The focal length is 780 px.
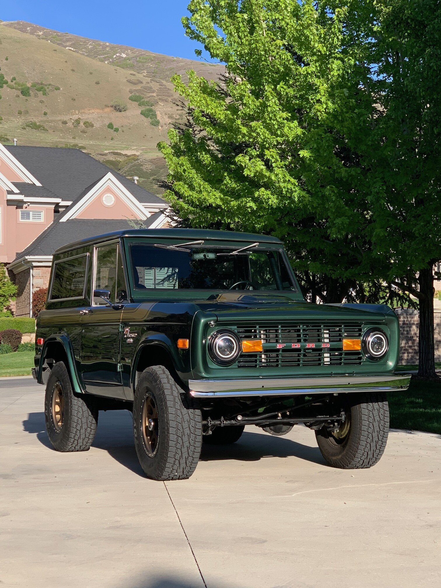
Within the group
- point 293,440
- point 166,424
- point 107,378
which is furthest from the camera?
point 293,440

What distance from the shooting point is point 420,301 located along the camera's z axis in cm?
1869

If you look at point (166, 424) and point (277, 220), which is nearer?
point (166, 424)

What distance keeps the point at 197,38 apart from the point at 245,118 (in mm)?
3448

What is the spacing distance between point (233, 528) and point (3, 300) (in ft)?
116

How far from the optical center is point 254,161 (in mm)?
15250

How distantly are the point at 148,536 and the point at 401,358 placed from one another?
22107 mm

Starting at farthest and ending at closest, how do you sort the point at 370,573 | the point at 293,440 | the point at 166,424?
the point at 293,440 → the point at 166,424 → the point at 370,573

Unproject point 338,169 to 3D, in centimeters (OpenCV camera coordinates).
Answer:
(220, -232, 1460)

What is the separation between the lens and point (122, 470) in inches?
298

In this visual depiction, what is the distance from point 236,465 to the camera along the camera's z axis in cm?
795

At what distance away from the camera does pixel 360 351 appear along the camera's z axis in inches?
273

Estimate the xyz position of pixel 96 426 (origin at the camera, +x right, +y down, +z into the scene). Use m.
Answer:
(-1.39, 1.48, 8.74)

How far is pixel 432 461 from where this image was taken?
8.02 m

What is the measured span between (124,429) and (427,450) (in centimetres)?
426

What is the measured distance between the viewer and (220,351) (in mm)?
6355

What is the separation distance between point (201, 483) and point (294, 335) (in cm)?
157

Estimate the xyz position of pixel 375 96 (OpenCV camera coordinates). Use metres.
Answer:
(3.19, -4.06, 16.09)

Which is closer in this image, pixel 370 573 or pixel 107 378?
pixel 370 573

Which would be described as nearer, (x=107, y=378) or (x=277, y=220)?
(x=107, y=378)

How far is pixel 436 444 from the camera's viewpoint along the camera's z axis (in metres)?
9.18

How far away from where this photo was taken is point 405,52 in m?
14.4

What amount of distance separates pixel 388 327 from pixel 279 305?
1.00 meters
